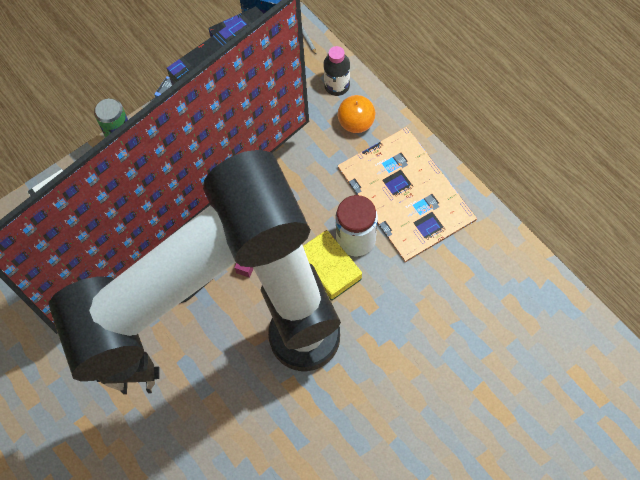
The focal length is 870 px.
What distance separates the bottle at <336, 72> from the camera? 5.5ft
What distance separates the point at <116, 179> from the camera? 4.2ft
What distance separates the book at <407, 194> from the camera? 5.4ft
What distance separates the monitor at <158, 164> from the camera? 4.4ft
What distance separates the point at <600, 446> from the camera? 4.8ft
What distance separates the sponge at <332, 264> from the camera? 5.1ft
the point at <370, 104> or the point at <553, 5> nearer to camera the point at <370, 104>
Depth reading at the point at <76, 141>? 8.2ft
